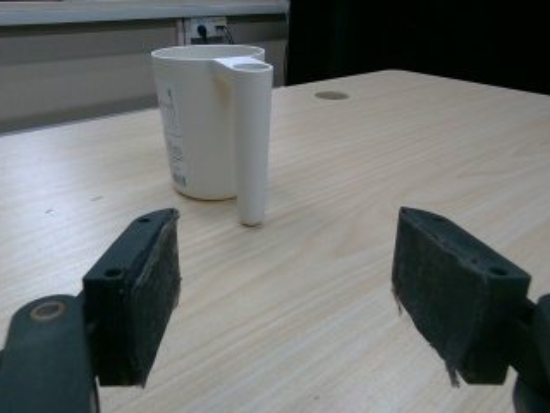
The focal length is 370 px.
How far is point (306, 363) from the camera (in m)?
0.151
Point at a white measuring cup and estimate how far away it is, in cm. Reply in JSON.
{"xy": [208, 121], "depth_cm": 23.3}
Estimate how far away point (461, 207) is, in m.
0.260
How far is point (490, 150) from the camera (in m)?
0.351
